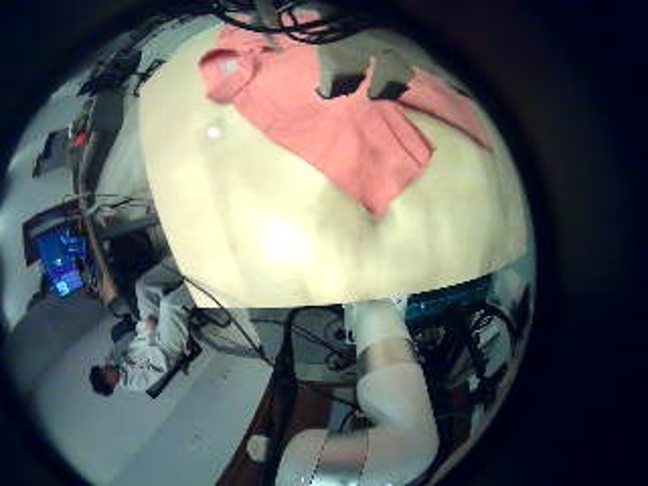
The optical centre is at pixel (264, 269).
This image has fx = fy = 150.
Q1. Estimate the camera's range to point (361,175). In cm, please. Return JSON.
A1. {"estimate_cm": 15.9}

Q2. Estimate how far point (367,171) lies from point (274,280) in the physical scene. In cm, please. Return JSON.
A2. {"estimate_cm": 22.8}

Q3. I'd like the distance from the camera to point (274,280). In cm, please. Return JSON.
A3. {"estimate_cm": 27.6}

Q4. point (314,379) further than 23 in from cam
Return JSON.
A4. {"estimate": true}

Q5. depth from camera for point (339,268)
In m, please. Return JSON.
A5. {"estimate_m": 0.224}

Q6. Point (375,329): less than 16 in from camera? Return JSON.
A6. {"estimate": true}

